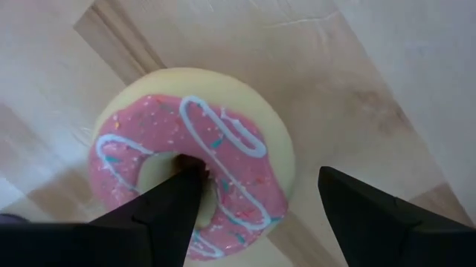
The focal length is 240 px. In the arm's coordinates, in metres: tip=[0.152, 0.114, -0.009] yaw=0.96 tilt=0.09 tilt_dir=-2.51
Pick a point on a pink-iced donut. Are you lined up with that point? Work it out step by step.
Pink-iced donut: at (230, 162)
Spot straight below the gripper: (261, 175)
Error right in the image: about -0.011 m
Error up in the image: about 0.016 m
Image right, in the arm's axes = (cos(yaw), sin(yaw)) = (cos(0.96), sin(0.96)) = (0.574, 0.819)
Image up, in the arm's axes = (-sin(yaw), cos(yaw)) = (-0.819, 0.574)
Move = error right * image right + error up * image up = -0.011 * (0.574, 0.819) + 0.016 * (-0.819, 0.574) = (-0.019, 0.000) m
Target = tip + move = (0.152, 0.114) + (-0.019, 0.000) = (0.133, 0.114) m
Distance to move = sqrt((-0.019)^2 + 0.000^2) = 0.019 m
Lined up (within 0.02 m)? 0.019 < 0.02, so yes
